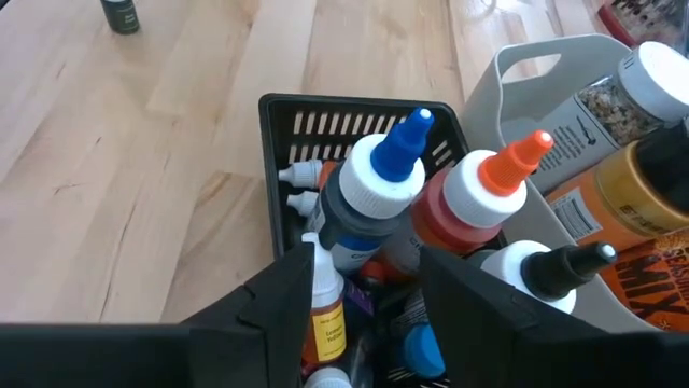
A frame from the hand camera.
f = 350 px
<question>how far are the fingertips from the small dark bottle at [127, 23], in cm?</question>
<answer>about 23.9cm</answer>
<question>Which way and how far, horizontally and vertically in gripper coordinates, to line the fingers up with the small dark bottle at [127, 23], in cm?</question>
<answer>15.5cm to the left, then 8.3cm up</answer>
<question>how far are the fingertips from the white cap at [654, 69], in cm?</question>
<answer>about 18.3cm</answer>
